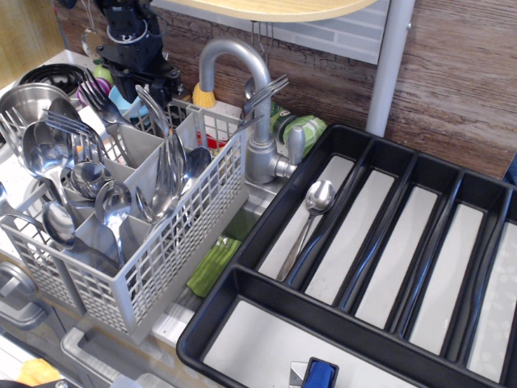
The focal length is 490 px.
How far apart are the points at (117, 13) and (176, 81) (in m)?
0.095
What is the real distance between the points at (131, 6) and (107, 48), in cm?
9.6
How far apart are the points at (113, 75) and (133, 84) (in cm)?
3.7
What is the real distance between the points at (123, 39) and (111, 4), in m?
0.036
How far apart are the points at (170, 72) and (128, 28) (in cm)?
6.4
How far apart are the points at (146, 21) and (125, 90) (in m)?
0.098
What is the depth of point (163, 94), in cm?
55.4
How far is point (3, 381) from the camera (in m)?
0.262
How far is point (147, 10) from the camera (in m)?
0.490
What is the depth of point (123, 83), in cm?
56.7
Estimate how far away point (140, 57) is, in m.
0.518
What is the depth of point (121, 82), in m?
0.563
